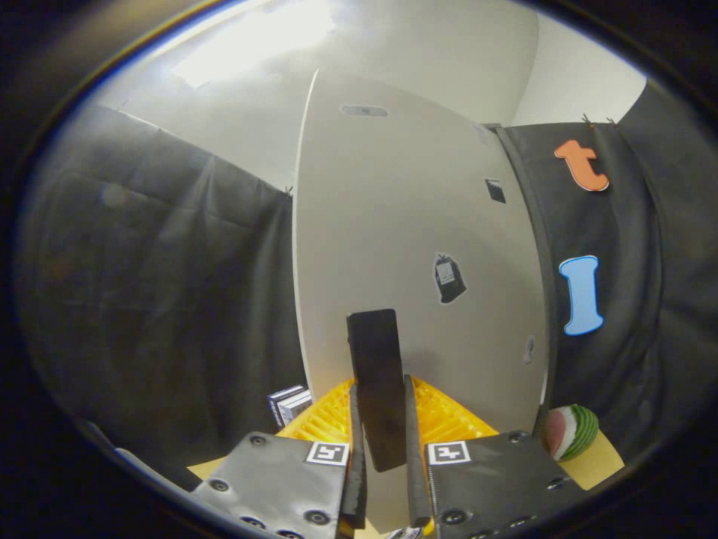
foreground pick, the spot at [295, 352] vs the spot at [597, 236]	the spot at [597, 236]
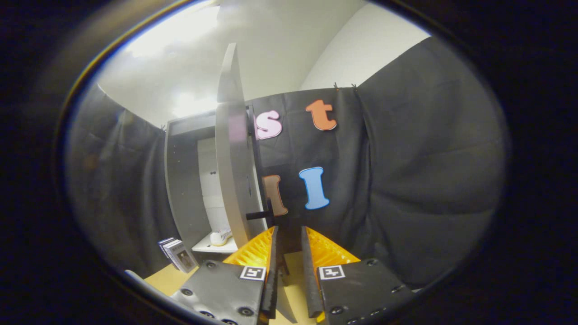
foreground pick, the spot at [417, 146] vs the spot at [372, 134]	the spot at [417, 146]
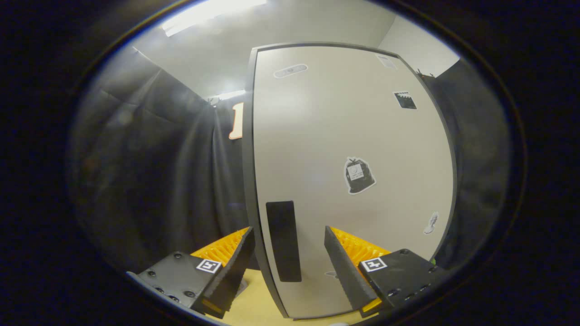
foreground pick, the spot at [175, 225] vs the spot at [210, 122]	the spot at [175, 225]
